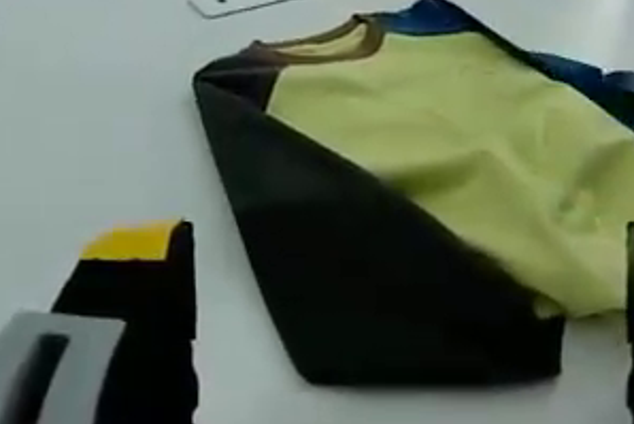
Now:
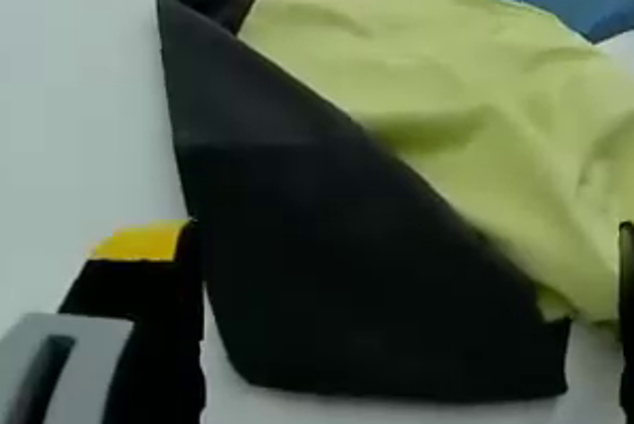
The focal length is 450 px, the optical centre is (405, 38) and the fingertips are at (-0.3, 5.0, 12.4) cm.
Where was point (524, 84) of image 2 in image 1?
[513, 126]
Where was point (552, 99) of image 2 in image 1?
[538, 137]
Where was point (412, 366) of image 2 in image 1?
[430, 359]
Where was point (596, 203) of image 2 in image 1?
[582, 224]
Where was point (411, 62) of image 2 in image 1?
[413, 117]
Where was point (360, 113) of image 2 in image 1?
[374, 166]
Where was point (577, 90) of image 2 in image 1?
[560, 127]
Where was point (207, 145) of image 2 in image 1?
[250, 207]
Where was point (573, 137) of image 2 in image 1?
[558, 169]
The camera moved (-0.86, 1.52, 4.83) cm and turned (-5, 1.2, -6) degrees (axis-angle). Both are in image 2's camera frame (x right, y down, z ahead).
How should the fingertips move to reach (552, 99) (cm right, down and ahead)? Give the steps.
Match in image 1: (538, 137)
Lens distortion: small
Corrected for the turn = (538, 137) rotated by (5, -1.2, 6) degrees = (517, 109)
Disparity in x = 517 - 552 = -35 px
Pixels from centre = 517 - 405 = 112 px
Depth = (focal length × move right - pixels from centre × move ahead) / disparity = (450 × (-0.86) - 112 × 4.83) / (-35) = (-387 - 540.96) / (-35) = -927.96 / (-35) = 26.5 cm
Right of the camera ≈ 9.0 cm
Down from the camera ≈ 3.8 cm
Offset = (right, down, depth) - fingertips = (9.0, 3.8, 26.5) - (-0.3, 5.0, 12.4) = (9.3, -1.2, 14.1) cm
Would closing now pinch that exact spot? no
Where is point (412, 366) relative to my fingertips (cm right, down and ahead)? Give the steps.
Match in image 1: (430, 359)
Lens distortion: too large to triangulate
Depth ≈ 12.6 cm
Right of the camera ≈ 0.2 cm
Down from the camera ≈ 11.5 cm
Offset = (right, down, depth) - fingertips = (0.2, 11.5, 12.6) - (-0.3, 5.0, 12.4) = (0.5, 6.5, 0.2) cm
Would closing now pinch that exact spot? no
